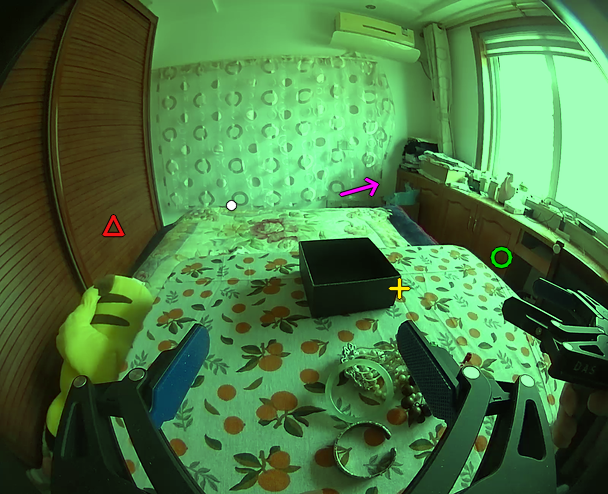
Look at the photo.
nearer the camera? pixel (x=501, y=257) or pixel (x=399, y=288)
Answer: In the comparison between pixel (x=501, y=257) and pixel (x=399, y=288), the closer to the camera is pixel (x=399, y=288).
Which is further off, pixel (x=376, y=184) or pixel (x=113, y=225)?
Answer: Of pixel (x=376, y=184) and pixel (x=113, y=225), the more distant from the viewpoint is pixel (x=376, y=184).
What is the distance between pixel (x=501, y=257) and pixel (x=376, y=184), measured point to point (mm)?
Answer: The real-world distance between pixel (x=501, y=257) and pixel (x=376, y=184) is approximately 1453 mm.
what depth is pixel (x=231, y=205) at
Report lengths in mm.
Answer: From the lens, pixel (x=231, y=205) is about 2167 mm away.
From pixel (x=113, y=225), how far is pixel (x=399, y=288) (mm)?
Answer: Pixel (x=113, y=225) and pixel (x=399, y=288) are 1065 mm apart.
